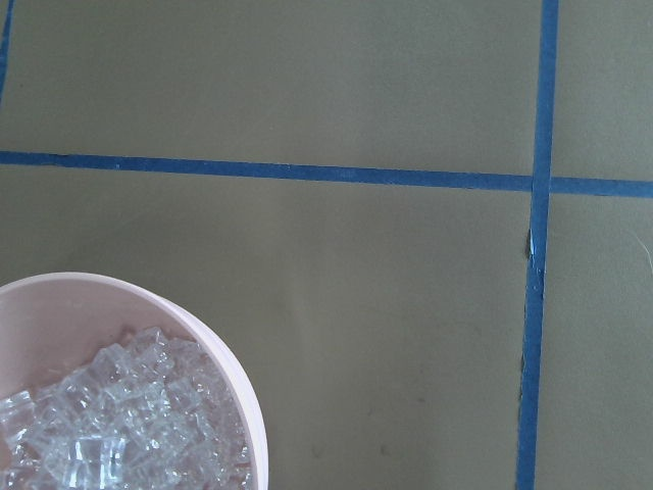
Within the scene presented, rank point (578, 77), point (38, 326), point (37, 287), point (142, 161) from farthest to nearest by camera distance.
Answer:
1. point (142, 161)
2. point (578, 77)
3. point (38, 326)
4. point (37, 287)

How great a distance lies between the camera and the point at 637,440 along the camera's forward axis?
271 millimetres

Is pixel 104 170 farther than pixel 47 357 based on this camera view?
Yes

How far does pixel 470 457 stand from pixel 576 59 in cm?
25.7

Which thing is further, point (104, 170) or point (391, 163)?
point (104, 170)

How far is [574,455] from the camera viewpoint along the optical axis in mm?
275

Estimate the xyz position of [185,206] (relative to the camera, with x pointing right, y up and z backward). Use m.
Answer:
(-0.100, 0.026, -0.331)

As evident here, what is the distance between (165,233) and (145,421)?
0.416 feet

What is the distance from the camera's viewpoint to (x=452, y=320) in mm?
294

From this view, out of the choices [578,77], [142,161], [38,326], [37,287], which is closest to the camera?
[37,287]

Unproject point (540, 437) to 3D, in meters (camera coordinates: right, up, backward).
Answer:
(0.126, -0.115, -0.279)

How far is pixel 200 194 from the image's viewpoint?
33.0 centimetres

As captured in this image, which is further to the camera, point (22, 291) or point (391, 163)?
point (391, 163)

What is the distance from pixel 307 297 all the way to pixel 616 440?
201 millimetres

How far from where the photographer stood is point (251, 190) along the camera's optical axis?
32.4cm

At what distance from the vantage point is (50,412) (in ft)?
0.915

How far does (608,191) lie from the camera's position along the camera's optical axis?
28.8 cm

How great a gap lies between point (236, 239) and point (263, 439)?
0.135 meters

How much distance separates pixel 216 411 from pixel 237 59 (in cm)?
23.7

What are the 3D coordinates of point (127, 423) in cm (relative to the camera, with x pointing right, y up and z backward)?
(-11.1, -9.9, -26.0)

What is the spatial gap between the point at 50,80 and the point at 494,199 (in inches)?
13.30

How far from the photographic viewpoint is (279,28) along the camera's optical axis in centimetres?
33.4

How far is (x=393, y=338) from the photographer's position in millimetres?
298
